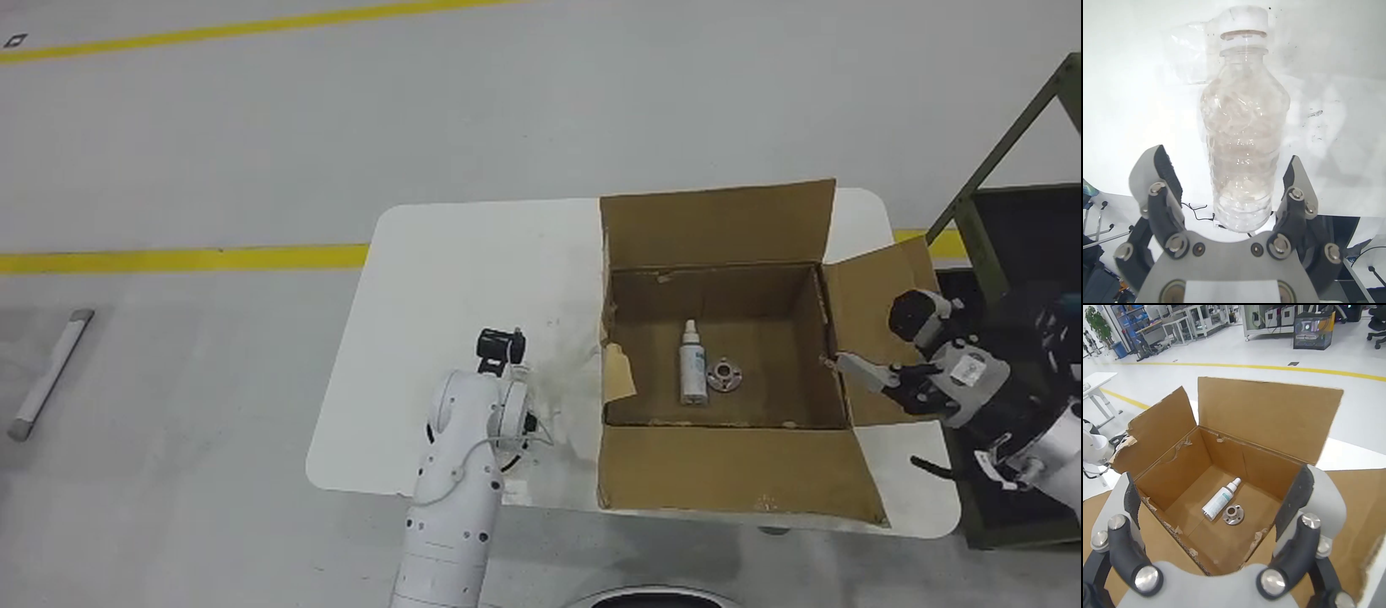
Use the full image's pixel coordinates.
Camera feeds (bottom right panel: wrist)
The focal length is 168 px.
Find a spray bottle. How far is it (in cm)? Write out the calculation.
Location: (1219, 499)
Opposite edges: (1205, 516), (1240, 479)
Apparent size = sqrt((1240 - 1205)**2 + (516 - 479)**2) = 51 px
Physical size ~ 13.7 cm
Depth = focal length * physical size / apparent size = 168 * 13.7 / 51 = 45.1 cm
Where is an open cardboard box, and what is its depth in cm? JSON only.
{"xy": [1268, 418], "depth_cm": 30.4}
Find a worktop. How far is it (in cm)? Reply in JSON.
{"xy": [1362, 453], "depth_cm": 42.8}
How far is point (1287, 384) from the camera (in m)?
0.260
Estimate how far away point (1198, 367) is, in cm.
296.5
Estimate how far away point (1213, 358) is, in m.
3.082
